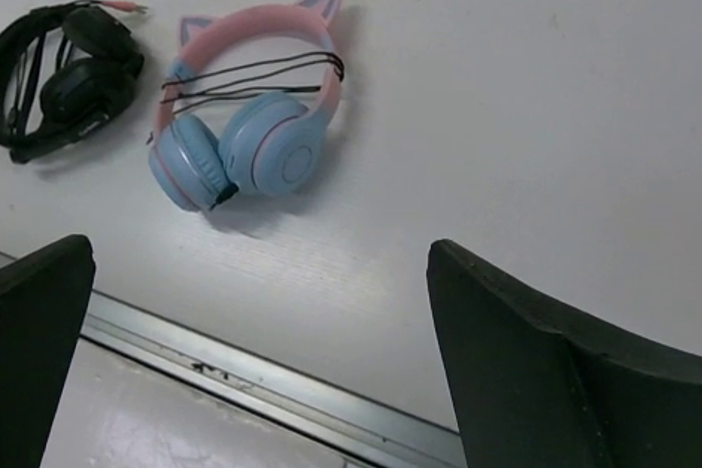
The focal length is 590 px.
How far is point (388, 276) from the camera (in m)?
0.458
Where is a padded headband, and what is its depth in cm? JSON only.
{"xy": [272, 20], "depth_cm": 55.5}
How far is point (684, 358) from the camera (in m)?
0.077
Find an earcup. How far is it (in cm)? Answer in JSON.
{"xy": [185, 161], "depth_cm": 46.5}
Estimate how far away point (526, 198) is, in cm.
44.6
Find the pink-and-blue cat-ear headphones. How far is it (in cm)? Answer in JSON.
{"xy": [264, 154], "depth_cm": 44.7}
